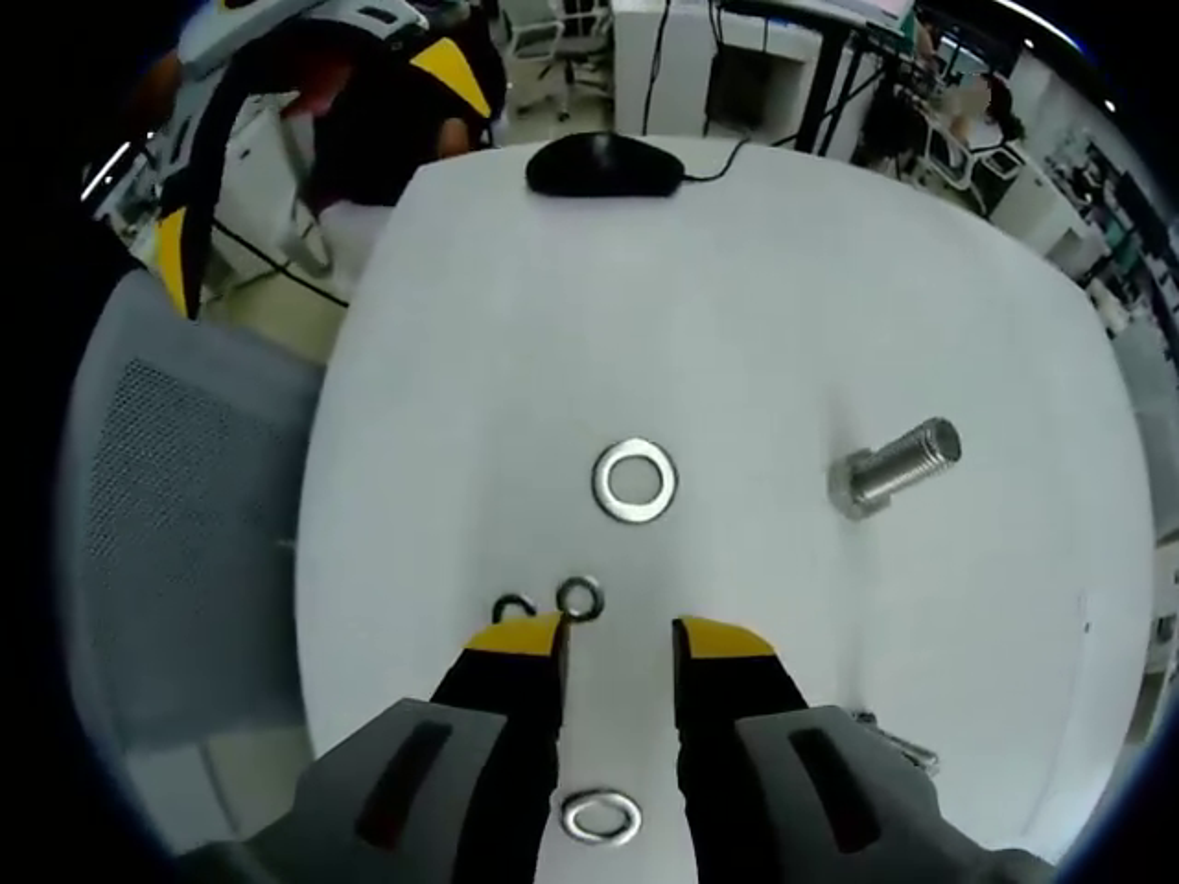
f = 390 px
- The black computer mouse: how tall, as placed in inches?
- Roughly 1.2 inches.
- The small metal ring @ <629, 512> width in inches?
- Roughly 1.3 inches.
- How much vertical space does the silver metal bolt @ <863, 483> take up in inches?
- Roughly 2.6 inches.
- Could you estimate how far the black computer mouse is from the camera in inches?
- Roughly 8.1 inches.
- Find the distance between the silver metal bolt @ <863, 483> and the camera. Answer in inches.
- Roughly 5.3 inches.
